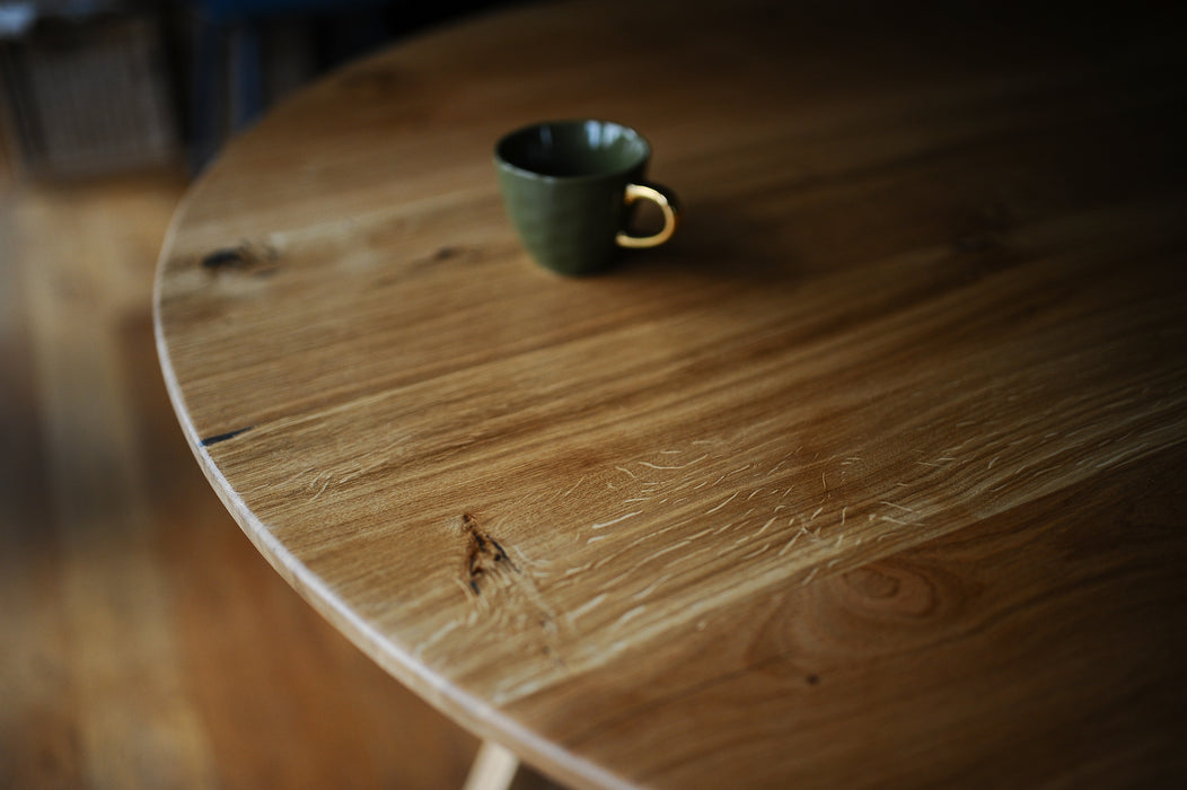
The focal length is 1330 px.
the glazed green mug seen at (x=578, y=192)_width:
9.1 centimetres
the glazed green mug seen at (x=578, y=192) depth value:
74.2 centimetres
